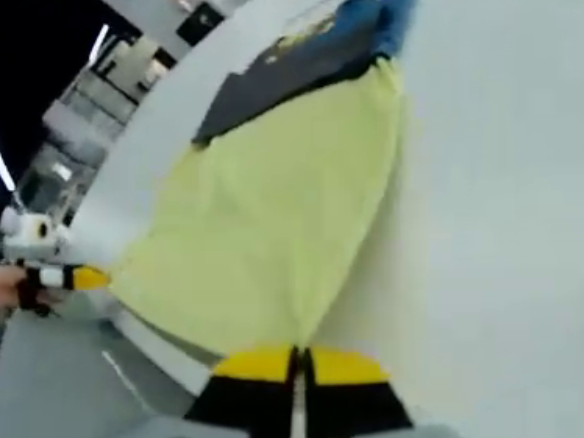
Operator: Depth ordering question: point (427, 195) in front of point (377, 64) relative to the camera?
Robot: yes
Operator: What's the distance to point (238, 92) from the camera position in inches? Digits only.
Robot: 16.9
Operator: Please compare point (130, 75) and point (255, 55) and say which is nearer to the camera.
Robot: point (255, 55)
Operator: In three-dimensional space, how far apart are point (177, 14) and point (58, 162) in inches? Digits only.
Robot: 166.9
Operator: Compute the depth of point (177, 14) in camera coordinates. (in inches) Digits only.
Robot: 102.0
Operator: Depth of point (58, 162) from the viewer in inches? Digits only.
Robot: 198.2
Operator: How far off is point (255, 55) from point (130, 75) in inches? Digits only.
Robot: 236.9
